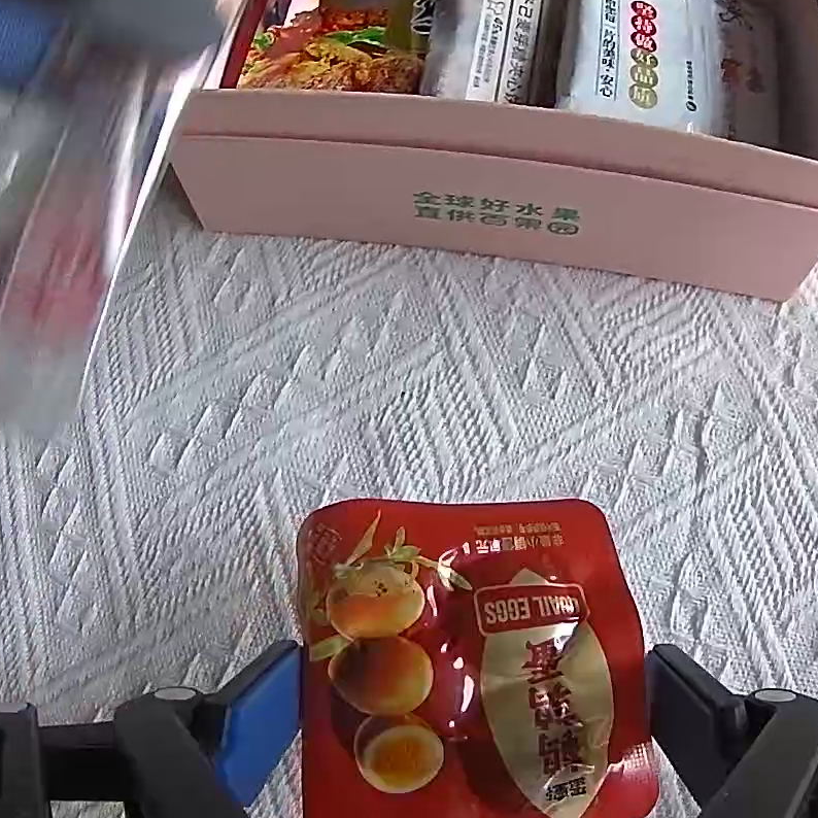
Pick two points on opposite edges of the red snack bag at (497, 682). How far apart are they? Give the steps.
Real size ≈ 5.7 cm
Opposite edges: (304, 686), (644, 680)
Size in pixels = √((644 - 304)² + (686 - 680)²) = 340 px
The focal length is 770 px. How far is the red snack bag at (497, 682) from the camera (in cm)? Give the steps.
Depth = focal length × real size / size in pixels = 770 × 5.7 / 340 = 12.9 cm
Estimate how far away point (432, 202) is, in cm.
21.5
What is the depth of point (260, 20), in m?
0.219
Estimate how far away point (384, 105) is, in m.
0.178
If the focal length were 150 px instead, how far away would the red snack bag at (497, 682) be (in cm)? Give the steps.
Depth = focal length × real size / size in pixels = 150 × 5.7 / 340 = 2.5 cm
